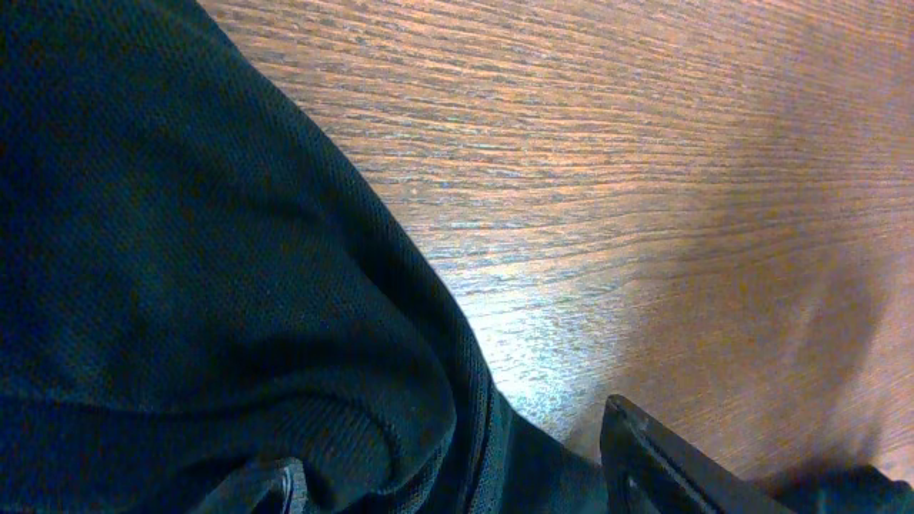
**Give the lateral move that would center the gripper on the fabric @ (x=236, y=329).**
Left by 0.040 m

**need the TCP aimed at the fabric @ (x=236, y=329), camera frame up or down?**
Up

